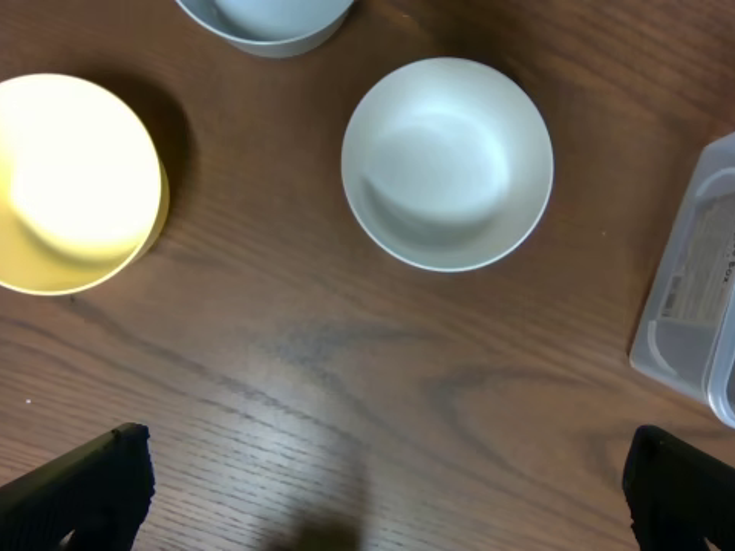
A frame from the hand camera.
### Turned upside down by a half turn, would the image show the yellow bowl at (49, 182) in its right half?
yes

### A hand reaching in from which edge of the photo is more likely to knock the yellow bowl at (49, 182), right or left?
left

